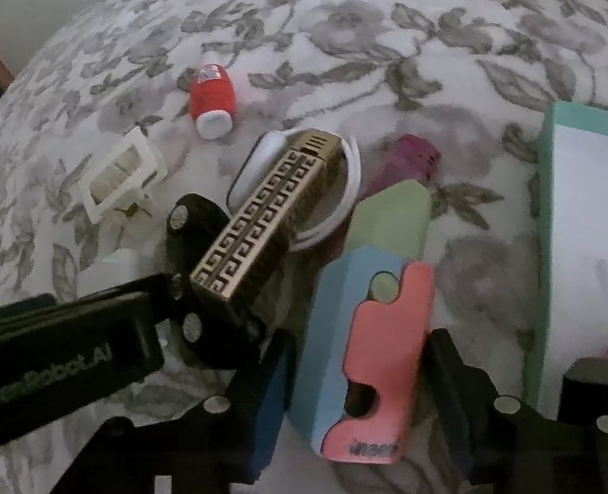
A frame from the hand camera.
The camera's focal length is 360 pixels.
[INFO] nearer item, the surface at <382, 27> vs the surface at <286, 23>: surface at <382, 27>
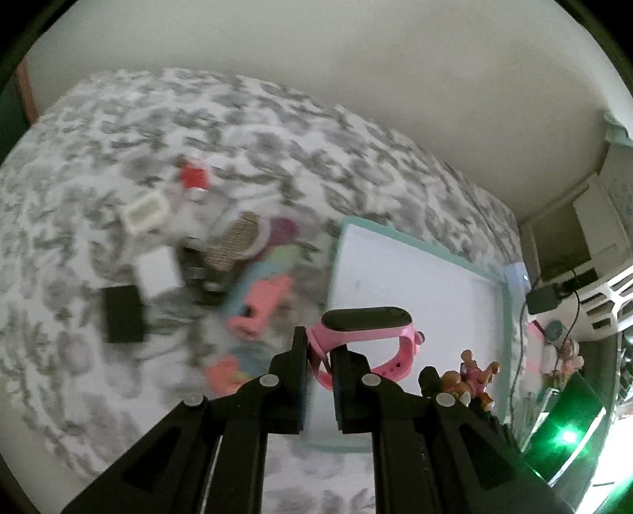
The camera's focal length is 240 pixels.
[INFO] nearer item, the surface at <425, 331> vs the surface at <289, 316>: surface at <289, 316>
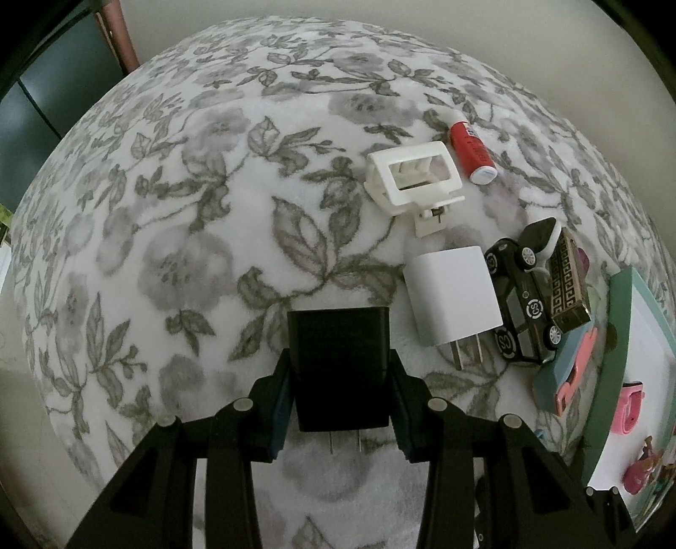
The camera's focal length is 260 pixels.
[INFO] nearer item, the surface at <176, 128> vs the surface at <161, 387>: surface at <161, 387>
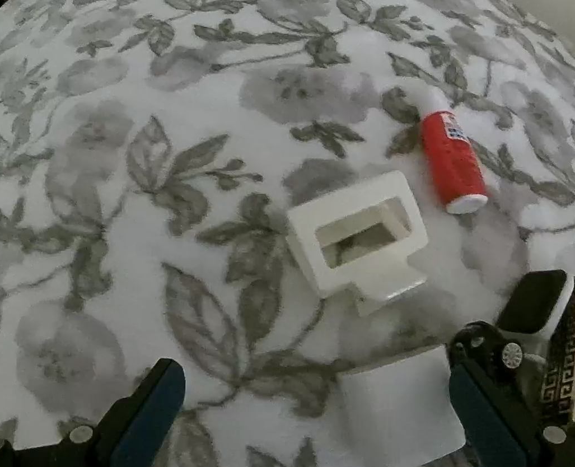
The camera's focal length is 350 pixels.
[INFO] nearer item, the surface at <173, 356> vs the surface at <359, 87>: surface at <173, 356>
